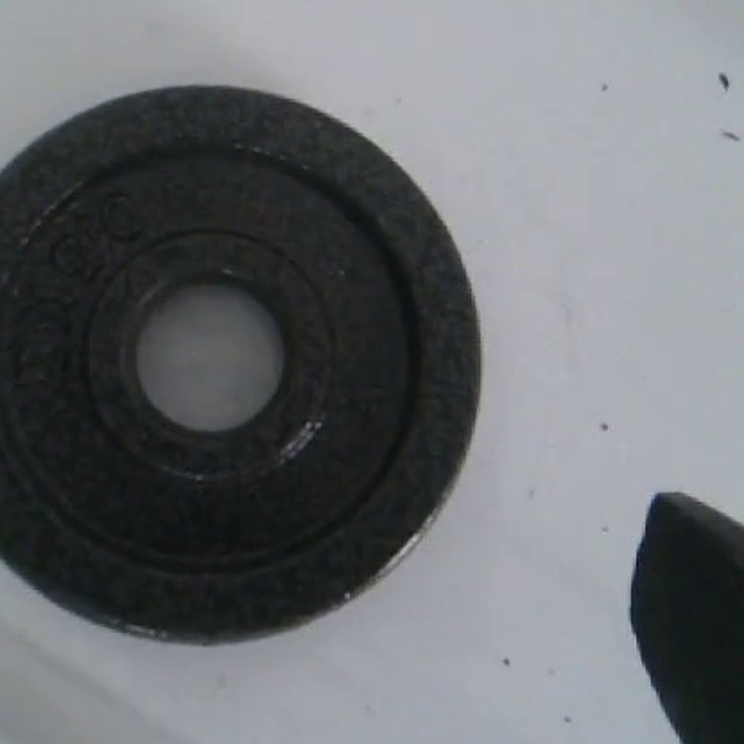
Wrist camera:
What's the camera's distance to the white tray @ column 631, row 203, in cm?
16.8 cm
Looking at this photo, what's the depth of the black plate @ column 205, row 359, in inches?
6.0 in
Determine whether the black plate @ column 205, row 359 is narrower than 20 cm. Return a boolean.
True
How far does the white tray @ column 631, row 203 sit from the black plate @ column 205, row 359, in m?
0.086 m
